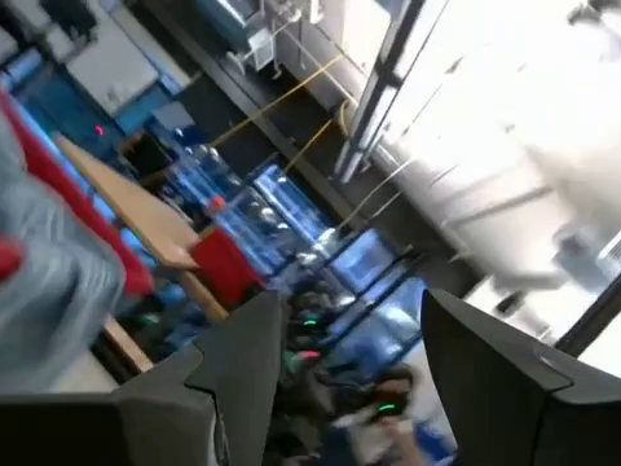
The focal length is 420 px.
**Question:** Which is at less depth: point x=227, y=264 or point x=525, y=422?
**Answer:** Point x=525, y=422

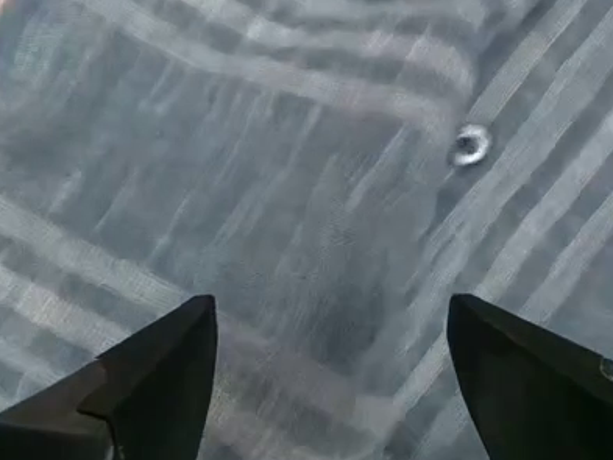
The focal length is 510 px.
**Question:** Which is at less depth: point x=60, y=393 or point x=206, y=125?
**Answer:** Point x=60, y=393

